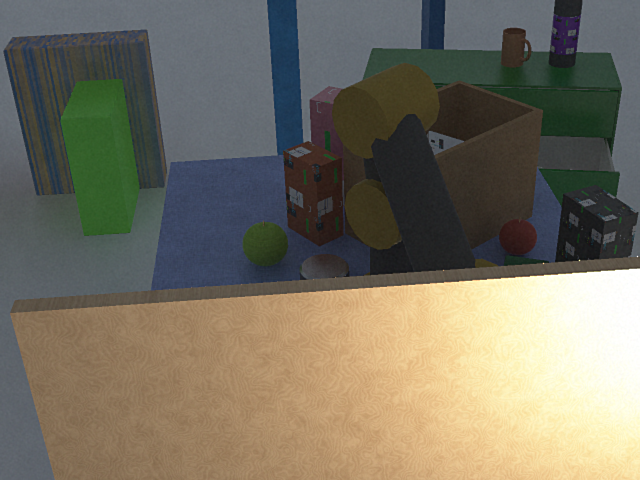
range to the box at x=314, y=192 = 1.60 m.
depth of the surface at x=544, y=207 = 1.74 m.
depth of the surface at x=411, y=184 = 1.22 m.
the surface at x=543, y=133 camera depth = 2.55 m.
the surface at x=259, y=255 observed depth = 1.56 m.
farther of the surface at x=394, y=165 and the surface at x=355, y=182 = The surface at x=355, y=182.
